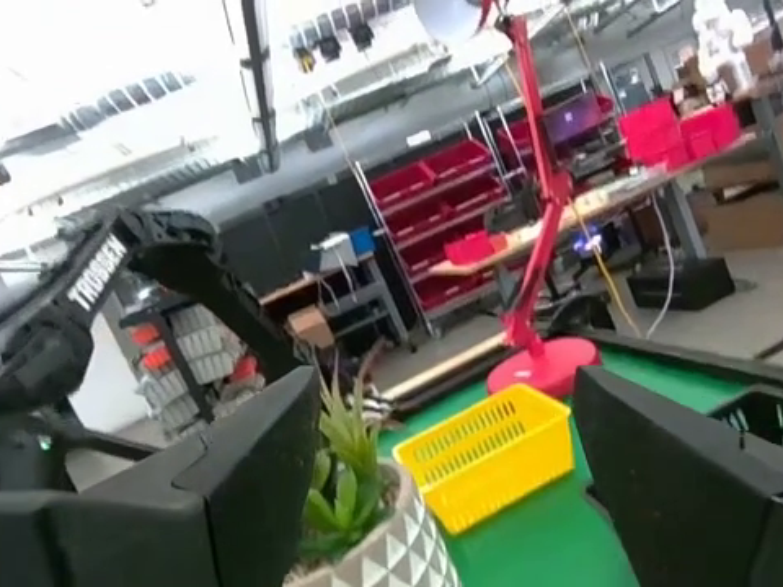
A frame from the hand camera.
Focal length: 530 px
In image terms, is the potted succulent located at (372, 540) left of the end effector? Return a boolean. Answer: true
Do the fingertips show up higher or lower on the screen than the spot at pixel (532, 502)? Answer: higher
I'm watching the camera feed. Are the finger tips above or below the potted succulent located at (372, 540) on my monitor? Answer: above
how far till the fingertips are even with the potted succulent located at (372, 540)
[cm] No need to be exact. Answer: 11 cm
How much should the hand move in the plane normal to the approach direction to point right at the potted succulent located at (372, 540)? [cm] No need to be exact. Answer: left: 2 cm and down: 16 cm
